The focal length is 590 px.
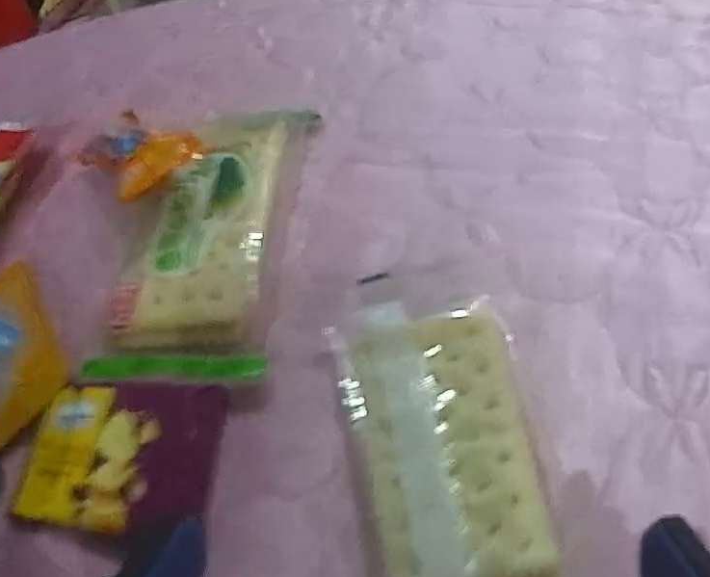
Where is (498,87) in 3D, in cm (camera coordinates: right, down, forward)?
(6.1, -9.0, 24.4)

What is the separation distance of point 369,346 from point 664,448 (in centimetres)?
8.5

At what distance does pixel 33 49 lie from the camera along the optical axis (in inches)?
16.22

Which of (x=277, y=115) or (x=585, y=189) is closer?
(x=585, y=189)

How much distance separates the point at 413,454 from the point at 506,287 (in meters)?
0.064

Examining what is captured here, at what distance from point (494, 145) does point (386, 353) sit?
10.5 cm

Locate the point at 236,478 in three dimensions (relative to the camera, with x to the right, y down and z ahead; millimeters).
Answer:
(-33, 51, 153)

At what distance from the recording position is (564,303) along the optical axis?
0.169 metres

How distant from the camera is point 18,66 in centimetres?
39.6

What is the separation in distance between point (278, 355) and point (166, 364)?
3.5 cm

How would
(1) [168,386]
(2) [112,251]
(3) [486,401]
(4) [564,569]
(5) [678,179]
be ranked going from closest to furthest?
(4) [564,569]
(3) [486,401]
(1) [168,386]
(5) [678,179]
(2) [112,251]

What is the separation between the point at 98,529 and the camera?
14.3cm

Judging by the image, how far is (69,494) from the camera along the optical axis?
0.494ft

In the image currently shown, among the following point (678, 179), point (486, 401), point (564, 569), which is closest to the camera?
point (564, 569)

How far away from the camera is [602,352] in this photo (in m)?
0.156

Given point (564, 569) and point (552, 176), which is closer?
point (564, 569)

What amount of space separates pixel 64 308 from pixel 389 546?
15.5 cm

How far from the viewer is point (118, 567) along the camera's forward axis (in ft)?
0.467

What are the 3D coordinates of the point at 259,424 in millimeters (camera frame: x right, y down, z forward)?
(-27, 38, 162)

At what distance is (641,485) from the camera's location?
0.427ft

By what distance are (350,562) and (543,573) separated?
0.048 metres

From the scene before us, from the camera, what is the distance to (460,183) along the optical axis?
0.683 ft

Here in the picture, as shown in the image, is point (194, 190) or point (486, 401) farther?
point (194, 190)
